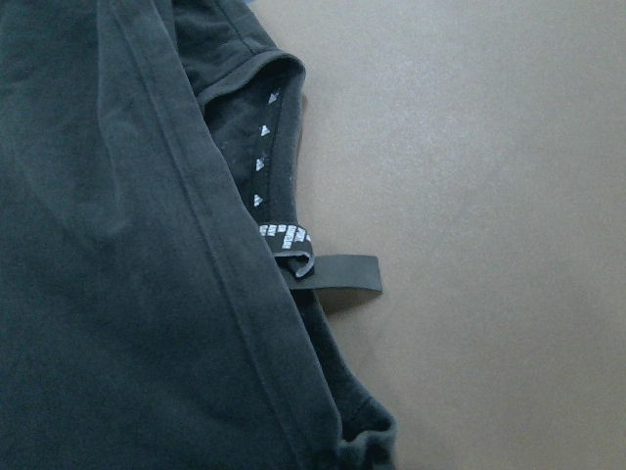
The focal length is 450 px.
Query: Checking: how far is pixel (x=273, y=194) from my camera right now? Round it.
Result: 8 in or so.
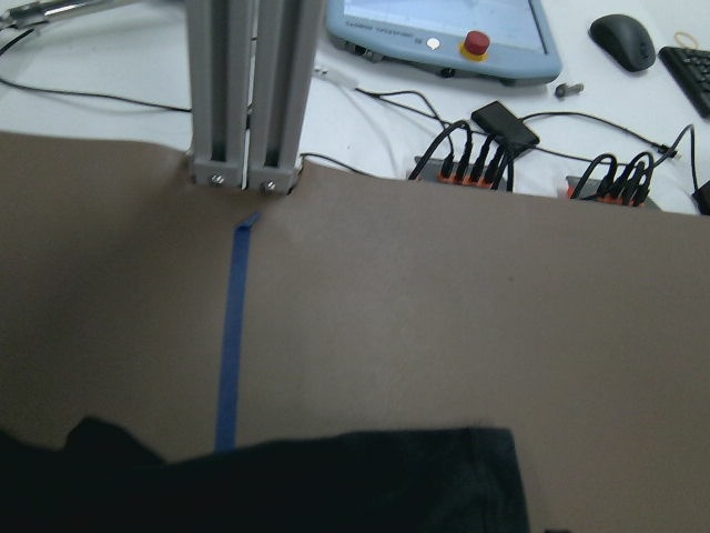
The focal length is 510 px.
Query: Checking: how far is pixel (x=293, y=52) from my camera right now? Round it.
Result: 10 in or so.
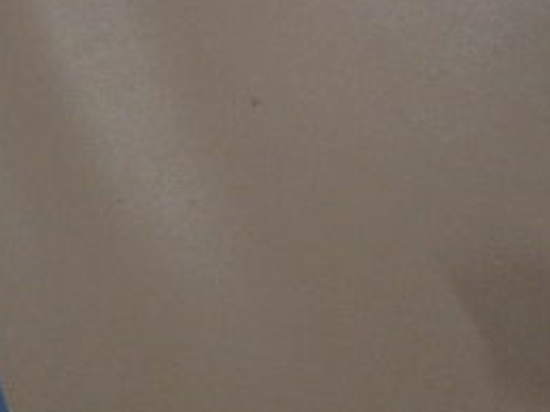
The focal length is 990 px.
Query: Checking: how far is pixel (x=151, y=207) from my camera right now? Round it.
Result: 14 in or so.
